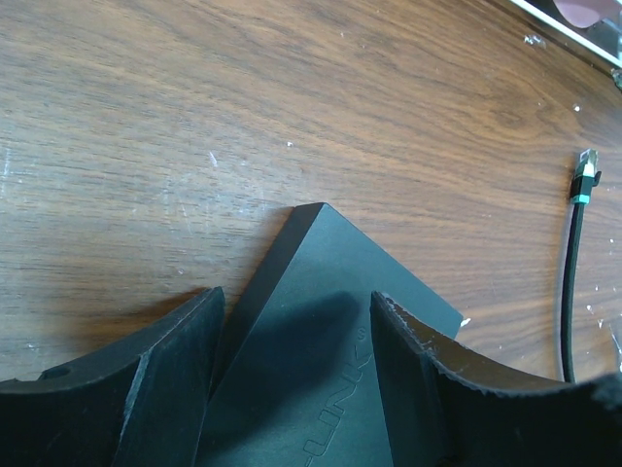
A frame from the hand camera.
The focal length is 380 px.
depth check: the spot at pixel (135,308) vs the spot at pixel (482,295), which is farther The spot at pixel (482,295) sits farther back.
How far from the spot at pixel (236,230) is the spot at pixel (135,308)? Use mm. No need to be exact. Around 48 mm, point to point.
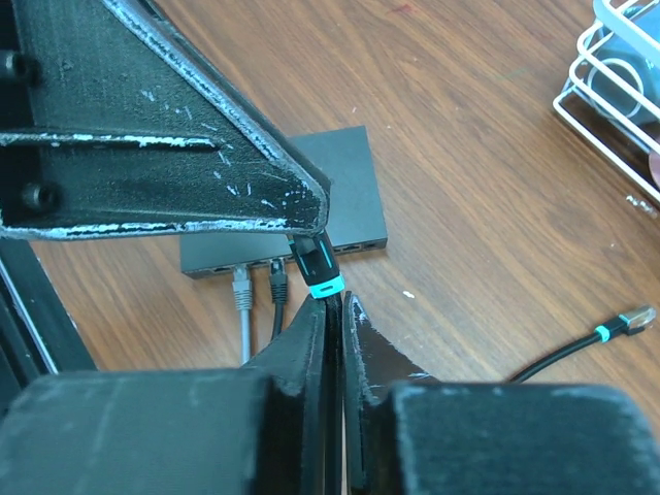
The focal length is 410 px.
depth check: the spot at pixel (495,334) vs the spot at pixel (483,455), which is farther The spot at pixel (495,334) sits farther back.
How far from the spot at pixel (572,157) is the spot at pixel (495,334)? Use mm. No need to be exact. Around 168 mm, point to point.
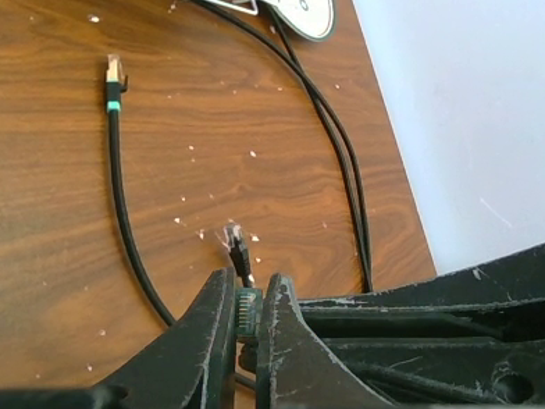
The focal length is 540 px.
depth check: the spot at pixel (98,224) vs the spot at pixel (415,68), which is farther The spot at pixel (415,68) sits farther back.
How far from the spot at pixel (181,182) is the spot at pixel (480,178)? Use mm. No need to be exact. Around 543 mm, point to point.
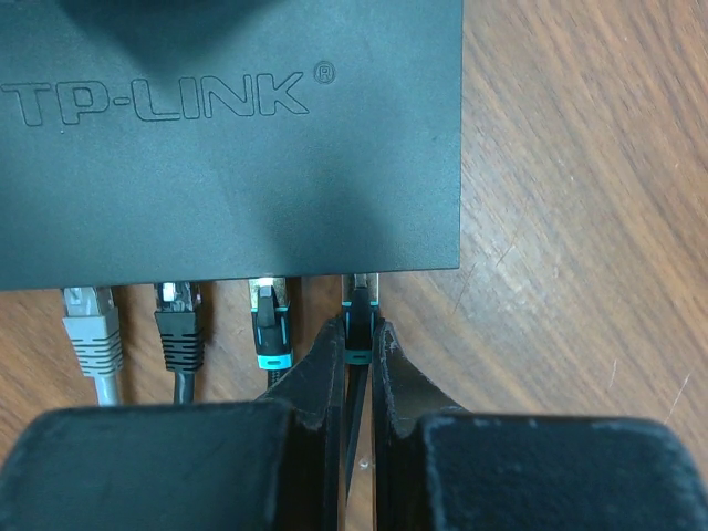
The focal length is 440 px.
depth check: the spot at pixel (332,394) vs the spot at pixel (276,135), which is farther The spot at pixel (276,135) sits farther back.
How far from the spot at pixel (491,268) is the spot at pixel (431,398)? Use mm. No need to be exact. Around 80 mm, point to point.
